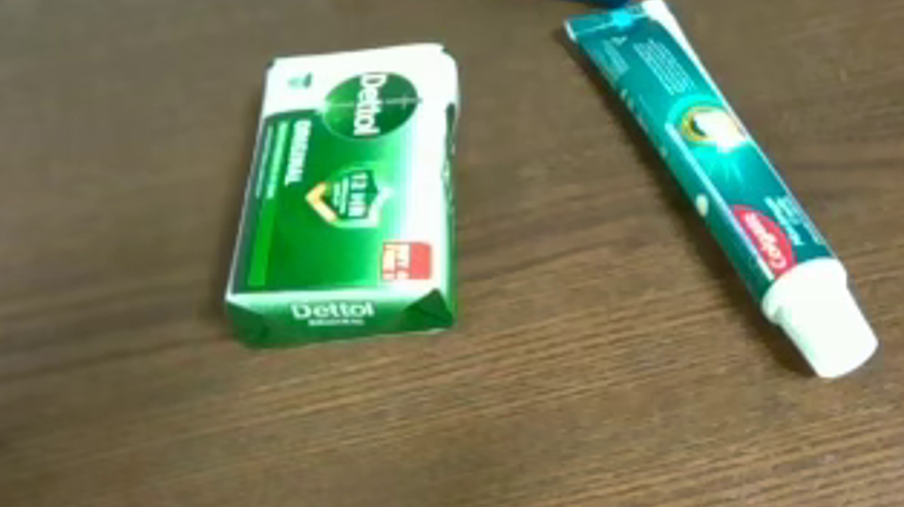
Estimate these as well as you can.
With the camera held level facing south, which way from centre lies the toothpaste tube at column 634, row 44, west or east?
west
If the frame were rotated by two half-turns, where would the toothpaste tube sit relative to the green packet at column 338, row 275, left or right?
right
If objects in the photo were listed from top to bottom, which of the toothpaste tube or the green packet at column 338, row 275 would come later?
the green packet
